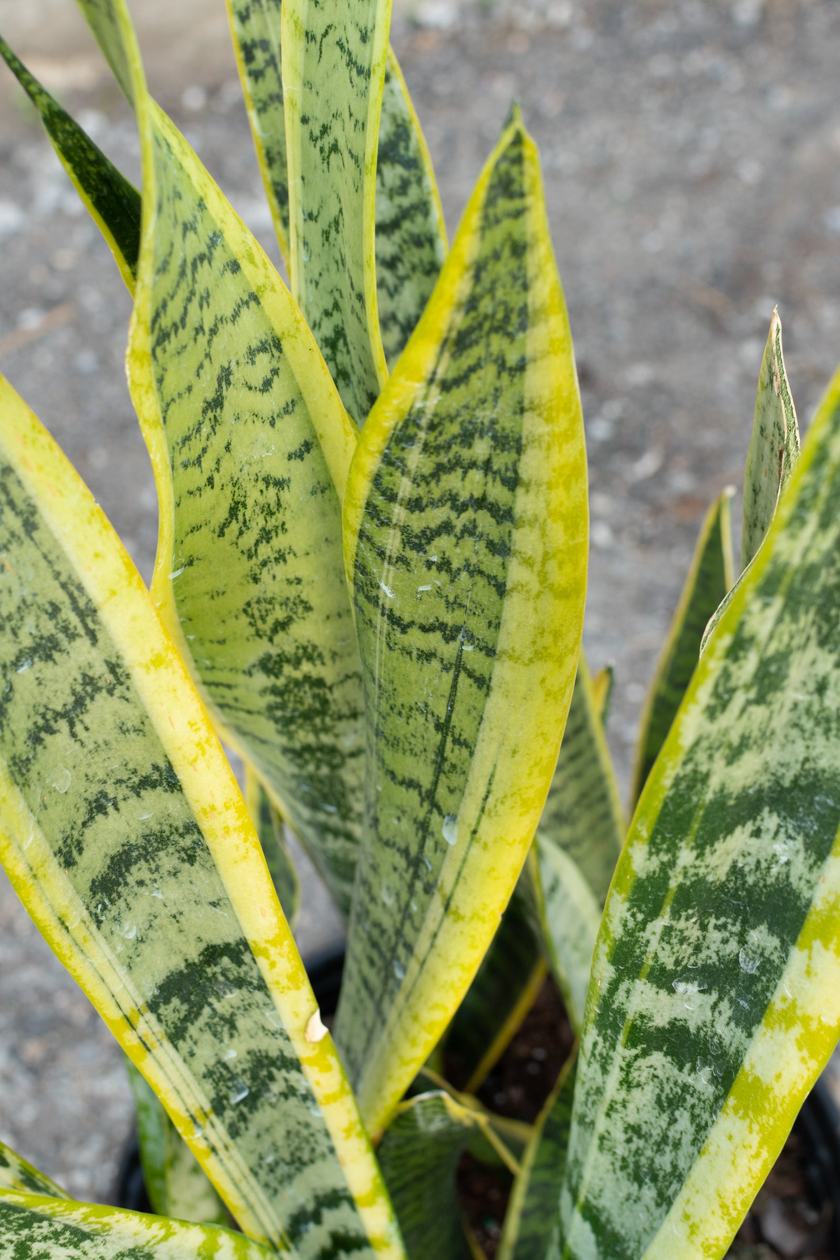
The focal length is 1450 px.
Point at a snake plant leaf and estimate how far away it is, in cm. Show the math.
Location: (457, 619)
Opposite edges: (382, 1125), (518, 120)
Span in pixels = √((518 − 382)² + (1125 − 120)²) = 1014 px
True span ≈ 30.0 cm
Distance from the camera = focal length × true span / span in pixels = 1450 × 30.0 / 1014 = 42.9 cm
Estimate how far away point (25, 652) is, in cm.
41.5
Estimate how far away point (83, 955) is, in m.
0.44
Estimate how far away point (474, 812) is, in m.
0.45
